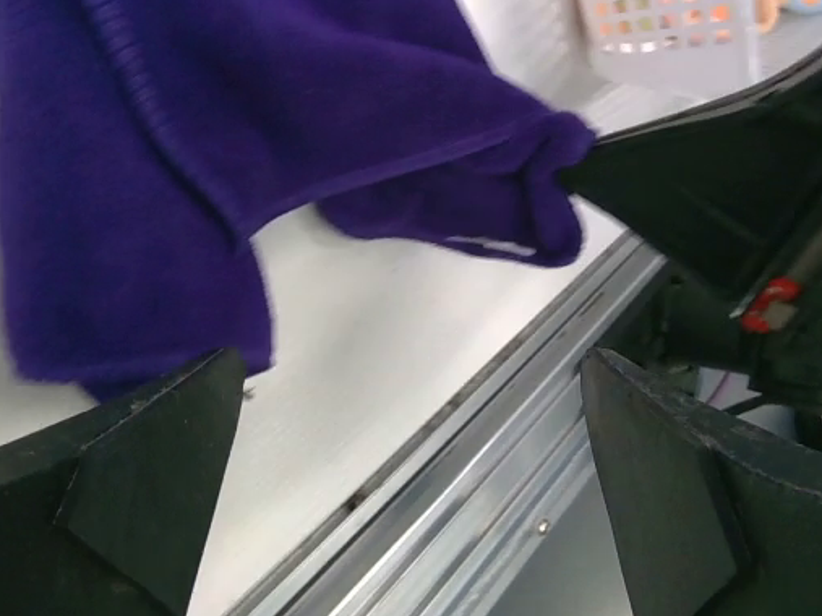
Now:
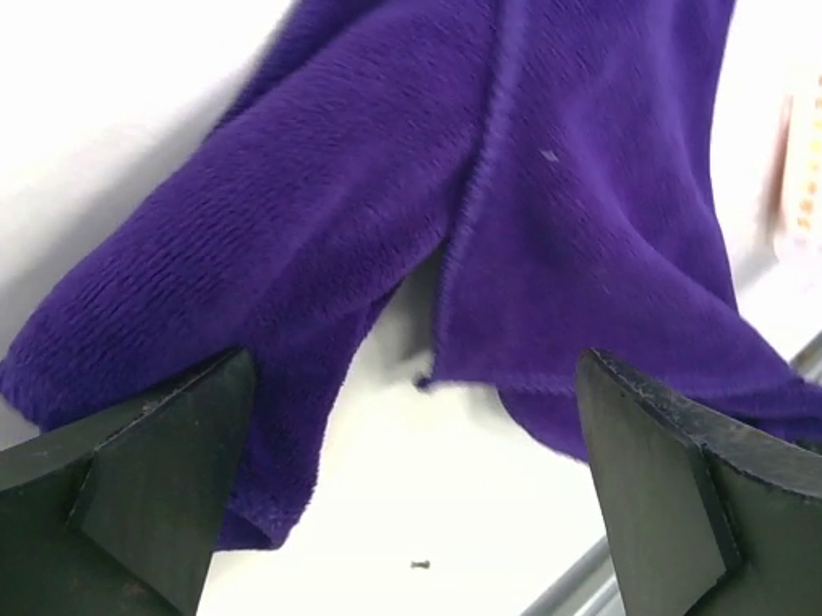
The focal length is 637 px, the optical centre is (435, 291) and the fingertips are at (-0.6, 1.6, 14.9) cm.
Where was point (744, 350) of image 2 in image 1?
[486, 97]
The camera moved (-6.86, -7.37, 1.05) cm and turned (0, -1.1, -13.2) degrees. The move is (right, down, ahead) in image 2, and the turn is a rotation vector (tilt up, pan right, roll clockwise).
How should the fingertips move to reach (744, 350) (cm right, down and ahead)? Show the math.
Same point in image 1: (486, 97)
Lens distortion: small
With the camera's turn undone = (486, 97) rotated by (0, 1.1, 13.2) degrees = (541, 115)
Parallax in y = 115 - 350 = -235 px
Pixels from centre = 115 - 291 = -176 px
Depth = (focal length · move down - pixels from centre · move ahead) / parallax = (637 · (-7.37) - (-176) · 1.05) / (-235) = (-4694.69 - (-184.8)) / (-235) = -4509.89 / (-235) = 19.2 cm
Right of the camera = (x - centre x) · depth / focal length = (744 - 435) · 19.2 / 637 = 9.3 cm
Down from the camera = (y - centre y) · depth / focal length = (350 - 291) · 19.2 / 637 = 1.8 cm
From the fingertips = (right, down, depth) - fingertips = (9.3, 1.8, 19.2) - (-0.6, 1.6, 14.9) = (9.9, 0.2, 4.3) cm
Would the fingertips close on that exact spot? no
